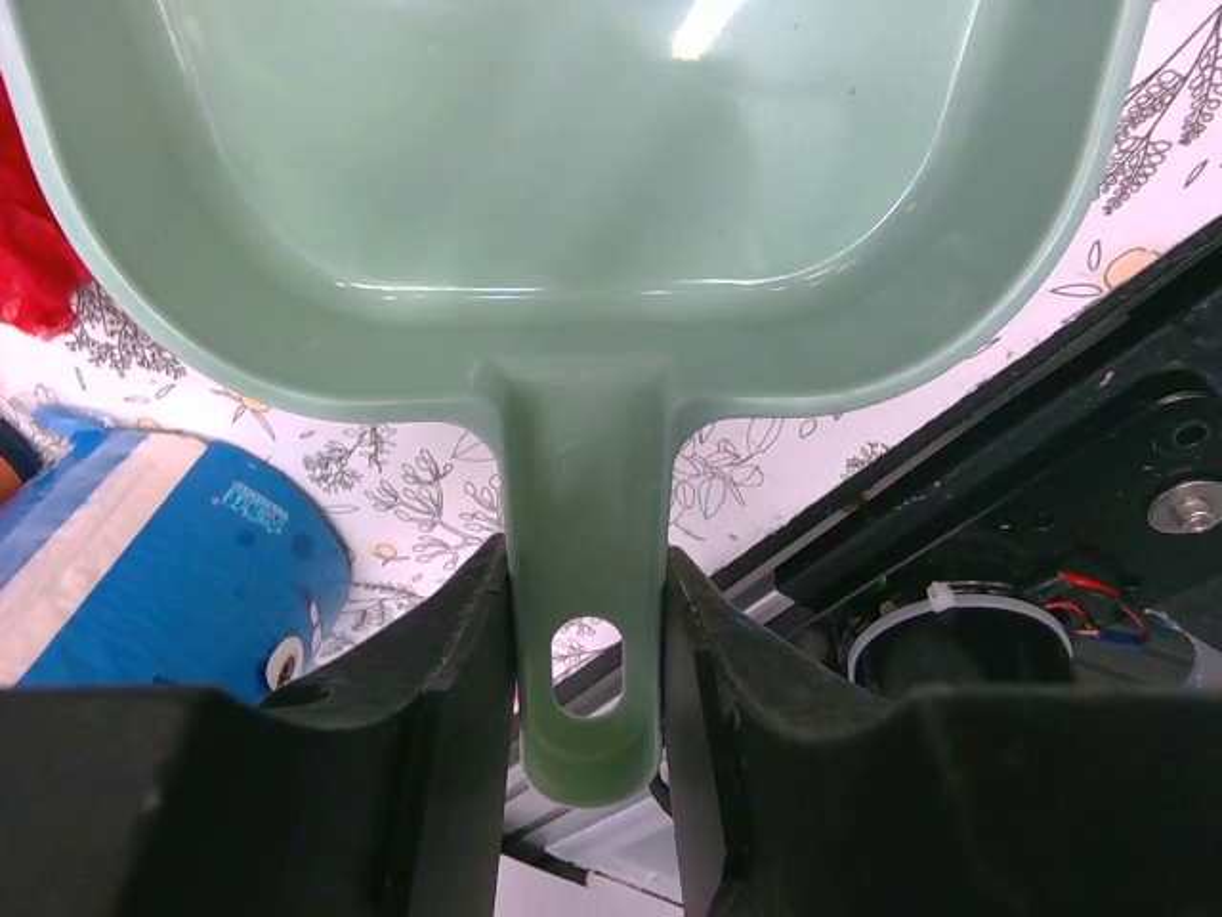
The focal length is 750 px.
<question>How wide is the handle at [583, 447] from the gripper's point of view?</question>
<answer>~25 mm</answer>
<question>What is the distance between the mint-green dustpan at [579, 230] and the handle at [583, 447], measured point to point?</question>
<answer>~44 mm</answer>
